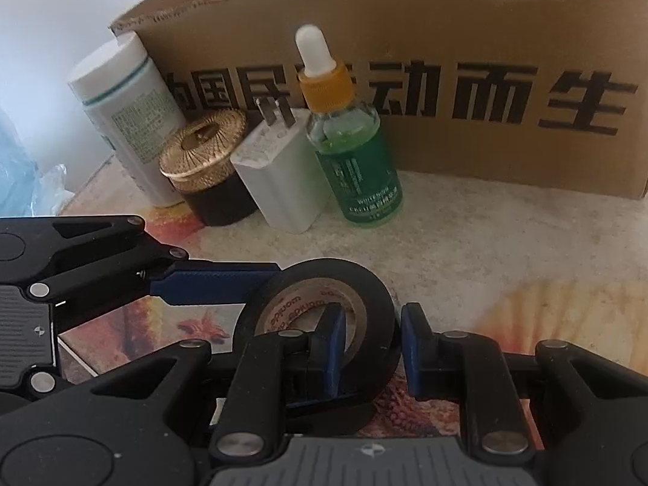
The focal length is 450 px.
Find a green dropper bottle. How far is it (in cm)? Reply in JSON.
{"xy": [344, 132], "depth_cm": 18.0}
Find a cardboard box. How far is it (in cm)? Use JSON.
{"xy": [505, 23], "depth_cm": 14.6}
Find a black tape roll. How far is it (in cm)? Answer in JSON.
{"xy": [307, 285], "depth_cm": 16.0}
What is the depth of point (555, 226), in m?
0.19
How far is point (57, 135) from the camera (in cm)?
69.8
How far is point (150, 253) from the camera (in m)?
0.16
